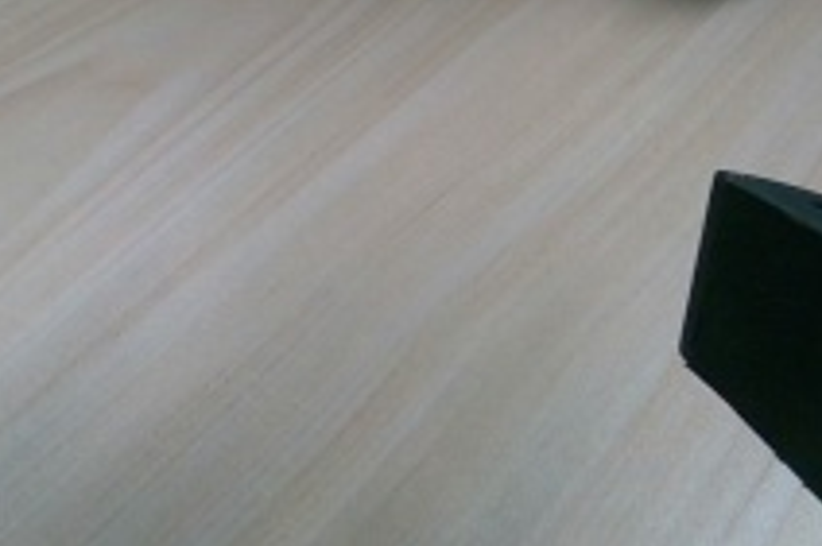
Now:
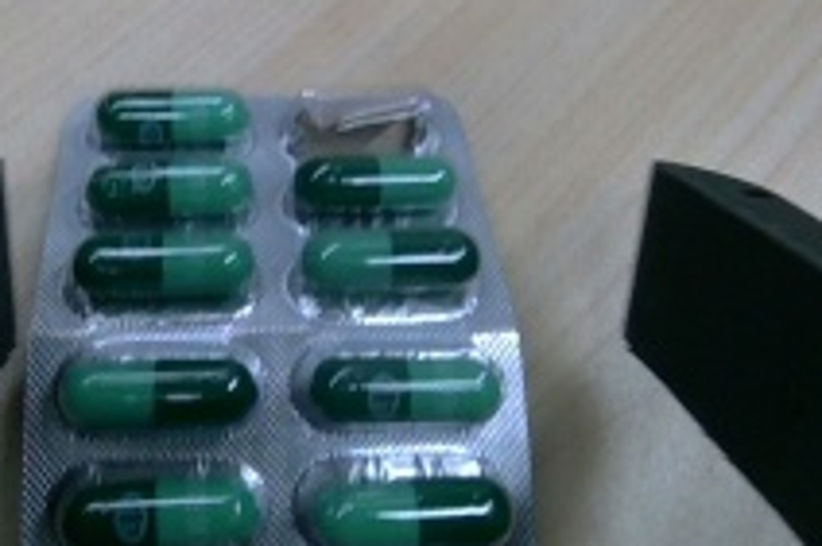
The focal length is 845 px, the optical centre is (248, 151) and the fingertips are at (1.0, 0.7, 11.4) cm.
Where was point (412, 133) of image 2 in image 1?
out of view
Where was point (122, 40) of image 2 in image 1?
[118, 512]
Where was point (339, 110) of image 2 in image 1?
out of view
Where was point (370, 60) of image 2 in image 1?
[335, 526]
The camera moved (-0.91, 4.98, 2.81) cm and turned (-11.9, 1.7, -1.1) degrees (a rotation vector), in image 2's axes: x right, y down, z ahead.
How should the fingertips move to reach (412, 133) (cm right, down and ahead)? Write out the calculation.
Match in image 1: out of view, so can't triangulate
Depth by eye ~ 12.5 cm
Right of the camera = (x - centre x) * depth / focal length = (412 - 248) * 12.5 / 845 = 2.4 cm
Down from the camera = (y - centre y) * depth / focal length = (133 - 151) * 12.5 / 845 = -0.3 cm
From the fingertips = (right, down, depth) - fingertips = (2.4, -0.3, 12.5) - (1.0, 0.7, 11.4) = (1.4, -1.0, 1.1) cm
Would closing now pinch that exact spot? maybe
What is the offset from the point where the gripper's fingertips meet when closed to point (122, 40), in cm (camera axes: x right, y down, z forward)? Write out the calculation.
Match in image 1: (118, 512)
Lens distortion: small
With the camera's turn undone = (118, 512) rotated by (11.9, -1.7, 1.1) degrees = (96, 317)
Disparity in y = 317 - 40 = 277 px
Pixels from centre = 317 - 151 = 166 px
Depth = (focal length * move down - pixels from centre * move ahead) / disparity = (845 * 4.98 - 166 * 2.81) / 277 = (4208.1 - 466.46) / 277 = 3741.64 / 277 = 13.5 cm
Right of the camera = (x - centre x) * depth / focal length = (122 - 248) * 13.5 / 845 = -2.0 cm
Down from the camera = (y - centre y) * depth / focal length = (40 - 151) * 13.5 / 845 = -1.8 cm
From the fingertips = (right, down, depth) - fingertips = (-2.0, -1.8, 13.5) - (1.0, 0.7, 11.4) = (-3.0, -2.5, 2.1) cm
Would closing now pinch that exact spot? no
